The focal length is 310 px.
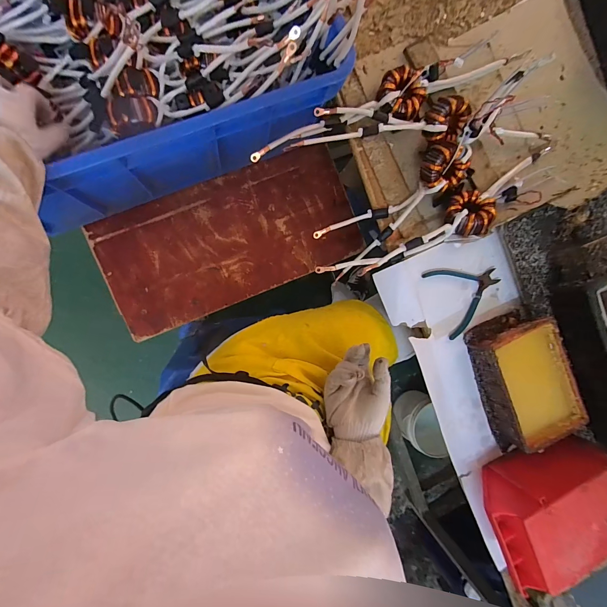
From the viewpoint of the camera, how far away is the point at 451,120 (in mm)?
551

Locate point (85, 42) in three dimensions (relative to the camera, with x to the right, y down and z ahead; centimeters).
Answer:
(-34.1, -40.7, 49.0)

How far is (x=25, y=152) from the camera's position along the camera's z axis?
37.0 centimetres

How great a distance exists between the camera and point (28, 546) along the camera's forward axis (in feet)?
0.389

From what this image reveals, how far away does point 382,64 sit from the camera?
0.575 m

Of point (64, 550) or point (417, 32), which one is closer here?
point (64, 550)

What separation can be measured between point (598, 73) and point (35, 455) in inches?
40.97

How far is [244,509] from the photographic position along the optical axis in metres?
0.187

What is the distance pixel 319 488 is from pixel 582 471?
0.502 meters

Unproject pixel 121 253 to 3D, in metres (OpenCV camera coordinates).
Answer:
(-0.342, -0.094, 0.592)

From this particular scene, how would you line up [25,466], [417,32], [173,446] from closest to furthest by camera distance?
[25,466] < [173,446] < [417,32]

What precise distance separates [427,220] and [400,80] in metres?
0.239

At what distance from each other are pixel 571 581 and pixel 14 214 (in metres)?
0.890

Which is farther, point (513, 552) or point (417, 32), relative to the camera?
point (417, 32)

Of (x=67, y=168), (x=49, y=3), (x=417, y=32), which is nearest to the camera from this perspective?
(x=67, y=168)

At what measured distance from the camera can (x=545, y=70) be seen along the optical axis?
60.6cm

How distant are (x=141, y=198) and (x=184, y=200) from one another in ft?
0.247

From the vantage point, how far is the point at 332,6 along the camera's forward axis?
43.7cm

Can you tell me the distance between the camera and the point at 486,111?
52.5 centimetres

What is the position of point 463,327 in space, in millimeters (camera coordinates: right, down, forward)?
(288, 43, 567)

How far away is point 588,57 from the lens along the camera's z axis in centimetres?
64.0

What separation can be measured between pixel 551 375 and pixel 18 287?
2.490 feet
